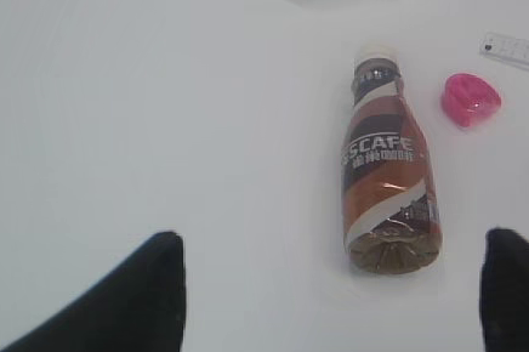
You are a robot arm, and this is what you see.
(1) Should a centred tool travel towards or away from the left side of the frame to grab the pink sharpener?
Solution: Away from
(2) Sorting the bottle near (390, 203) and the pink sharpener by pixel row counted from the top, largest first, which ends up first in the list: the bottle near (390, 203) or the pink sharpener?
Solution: The bottle
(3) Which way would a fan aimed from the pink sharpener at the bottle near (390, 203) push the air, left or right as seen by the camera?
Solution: Left
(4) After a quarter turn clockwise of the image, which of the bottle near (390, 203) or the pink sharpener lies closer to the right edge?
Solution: The pink sharpener
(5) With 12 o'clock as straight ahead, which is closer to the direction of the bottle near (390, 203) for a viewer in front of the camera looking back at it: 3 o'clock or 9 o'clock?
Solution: 9 o'clock
